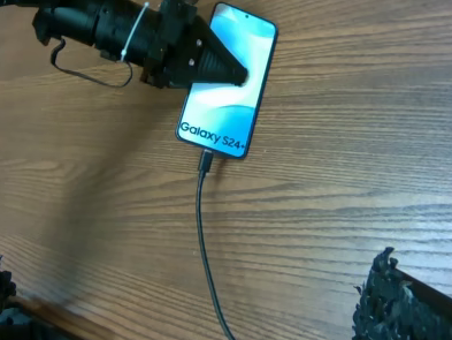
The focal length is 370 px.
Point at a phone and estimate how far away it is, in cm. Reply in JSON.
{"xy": [217, 118], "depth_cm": 38.5}
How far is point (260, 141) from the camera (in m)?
0.381
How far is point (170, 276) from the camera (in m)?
0.389
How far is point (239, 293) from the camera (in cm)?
34.1
